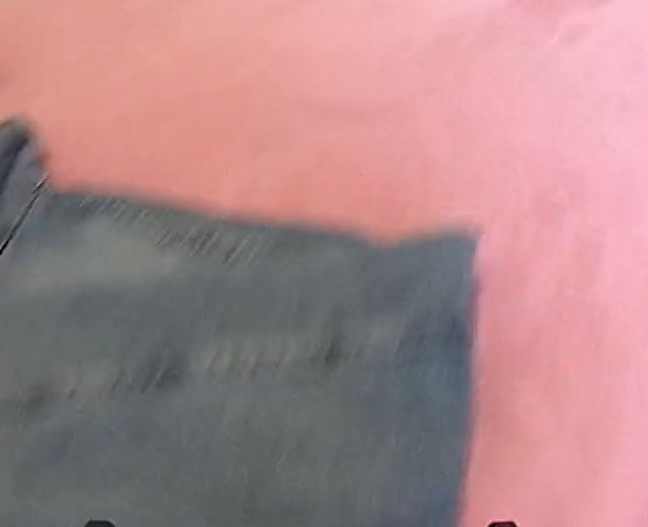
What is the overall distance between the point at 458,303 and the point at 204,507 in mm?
131

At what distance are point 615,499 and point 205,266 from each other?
8.41 inches

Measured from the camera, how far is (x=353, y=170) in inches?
13.20

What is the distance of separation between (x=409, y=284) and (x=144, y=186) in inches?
7.04

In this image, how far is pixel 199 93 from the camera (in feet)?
1.392

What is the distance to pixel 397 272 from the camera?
0.907 ft

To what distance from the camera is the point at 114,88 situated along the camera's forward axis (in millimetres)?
458

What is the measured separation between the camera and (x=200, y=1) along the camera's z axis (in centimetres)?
56.5

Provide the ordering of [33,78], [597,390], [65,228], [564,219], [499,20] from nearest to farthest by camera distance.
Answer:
[597,390] < [564,219] < [65,228] < [499,20] < [33,78]

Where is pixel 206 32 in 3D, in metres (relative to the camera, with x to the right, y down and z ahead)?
(-0.099, -0.204, 0.502)

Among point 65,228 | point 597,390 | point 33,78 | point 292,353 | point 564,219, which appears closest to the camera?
point 597,390

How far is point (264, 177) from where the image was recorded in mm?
343

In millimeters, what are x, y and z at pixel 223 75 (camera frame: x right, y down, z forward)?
(-73, -141, 437)

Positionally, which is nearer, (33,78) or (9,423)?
(9,423)

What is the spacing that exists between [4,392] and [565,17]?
46.9 cm

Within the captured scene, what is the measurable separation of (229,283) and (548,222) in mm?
158

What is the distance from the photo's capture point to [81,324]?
11.22 inches

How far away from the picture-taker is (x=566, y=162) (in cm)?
31.8

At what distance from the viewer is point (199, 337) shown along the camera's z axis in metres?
0.268

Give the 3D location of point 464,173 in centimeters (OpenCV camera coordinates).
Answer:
(7.5, -4.9, 32.1)

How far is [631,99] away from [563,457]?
0.258m

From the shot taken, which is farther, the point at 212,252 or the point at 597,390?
the point at 212,252

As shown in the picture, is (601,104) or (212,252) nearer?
(212,252)
